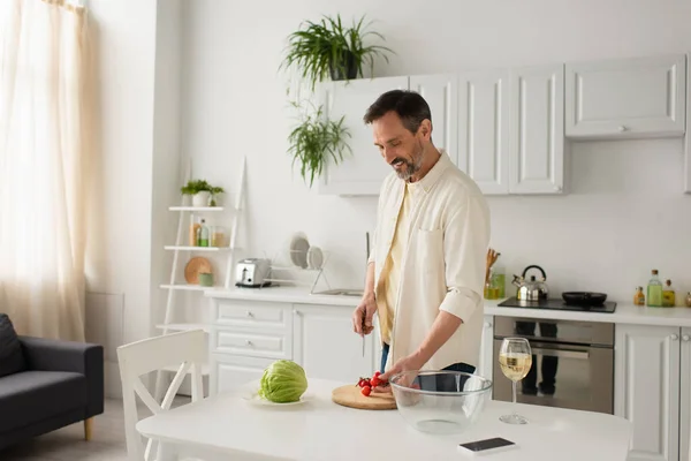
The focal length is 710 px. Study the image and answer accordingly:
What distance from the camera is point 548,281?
4203 millimetres

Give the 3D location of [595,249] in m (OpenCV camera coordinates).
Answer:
(1.45, 0.11, 4.11)

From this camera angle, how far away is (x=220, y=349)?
4402 mm

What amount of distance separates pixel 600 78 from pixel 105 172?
11.3 ft

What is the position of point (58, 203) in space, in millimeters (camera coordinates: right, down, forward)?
(-1956, -184, 4840)

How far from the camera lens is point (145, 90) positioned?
5.06 meters

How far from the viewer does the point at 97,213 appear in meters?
5.21

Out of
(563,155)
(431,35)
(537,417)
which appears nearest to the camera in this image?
(537,417)

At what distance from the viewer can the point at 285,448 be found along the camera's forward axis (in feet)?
5.24

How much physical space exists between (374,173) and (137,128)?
1884mm

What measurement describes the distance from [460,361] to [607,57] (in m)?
2.62

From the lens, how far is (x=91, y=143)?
204 inches

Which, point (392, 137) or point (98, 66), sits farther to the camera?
point (98, 66)

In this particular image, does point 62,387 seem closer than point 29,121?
Yes

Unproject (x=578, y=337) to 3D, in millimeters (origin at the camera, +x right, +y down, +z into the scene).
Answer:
(1157, 528, 3525)

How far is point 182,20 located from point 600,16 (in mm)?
2949

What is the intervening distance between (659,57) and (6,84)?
3833 mm

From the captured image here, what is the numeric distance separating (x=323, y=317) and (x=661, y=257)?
6.34 feet

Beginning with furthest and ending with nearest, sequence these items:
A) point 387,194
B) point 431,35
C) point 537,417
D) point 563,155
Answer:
point 431,35 → point 563,155 → point 387,194 → point 537,417

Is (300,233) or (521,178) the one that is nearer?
(521,178)

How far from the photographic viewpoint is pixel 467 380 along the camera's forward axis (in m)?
1.80

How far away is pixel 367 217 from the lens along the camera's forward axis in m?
4.68

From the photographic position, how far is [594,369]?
138 inches
